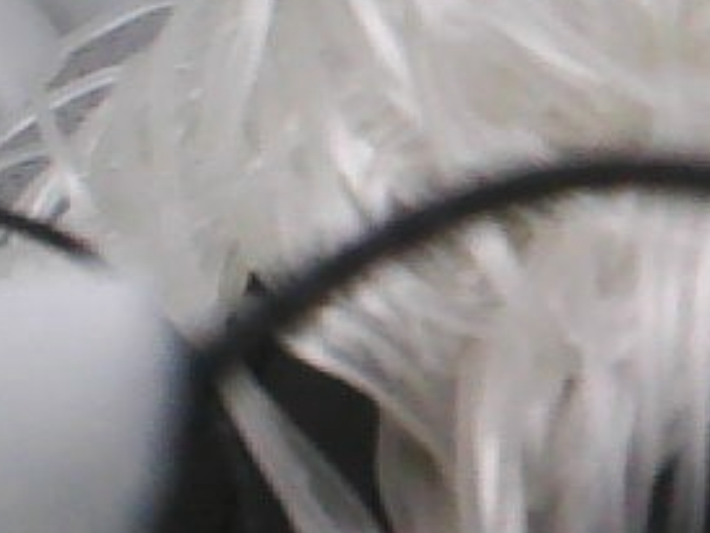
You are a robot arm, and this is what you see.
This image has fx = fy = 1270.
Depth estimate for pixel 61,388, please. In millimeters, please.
84 mm or so.
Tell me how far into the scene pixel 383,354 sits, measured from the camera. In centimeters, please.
10.9 cm from the camera.
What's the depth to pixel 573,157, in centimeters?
12.6 cm or so.
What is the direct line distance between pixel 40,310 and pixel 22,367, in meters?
Roughly 0.006 m in a straight line.
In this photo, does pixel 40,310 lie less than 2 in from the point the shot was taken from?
no
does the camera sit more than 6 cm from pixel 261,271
yes
